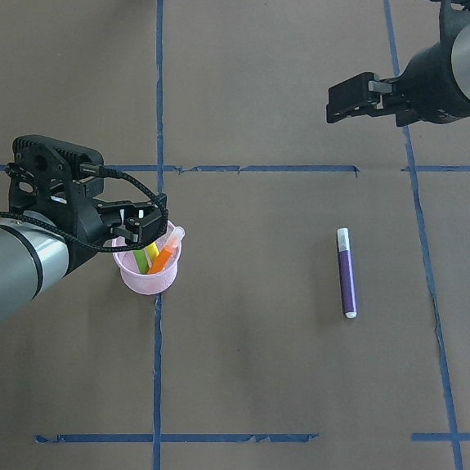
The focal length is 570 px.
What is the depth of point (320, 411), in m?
0.770
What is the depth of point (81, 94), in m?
0.944
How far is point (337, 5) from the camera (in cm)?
102.0
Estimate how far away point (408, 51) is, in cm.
98.1
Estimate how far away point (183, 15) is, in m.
1.009
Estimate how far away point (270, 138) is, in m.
0.923
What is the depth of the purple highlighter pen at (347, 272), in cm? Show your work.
Actual span ~ 13.6 cm
Edges: (343, 227), (351, 318)
Span in pixels = sqrt((351 - 343)**2 + (318 - 227)**2) = 91 px
Distance = focal length * actual span / span in pixels = 570 * 13.6 / 91 = 85.2 cm
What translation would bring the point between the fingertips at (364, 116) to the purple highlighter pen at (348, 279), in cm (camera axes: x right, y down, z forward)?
3.2, 20.2, 16.5
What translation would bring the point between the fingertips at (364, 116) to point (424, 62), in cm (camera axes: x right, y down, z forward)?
0.3, -1.7, -14.9
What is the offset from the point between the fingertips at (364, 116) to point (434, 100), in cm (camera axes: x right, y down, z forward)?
1.1, 1.7, -15.0
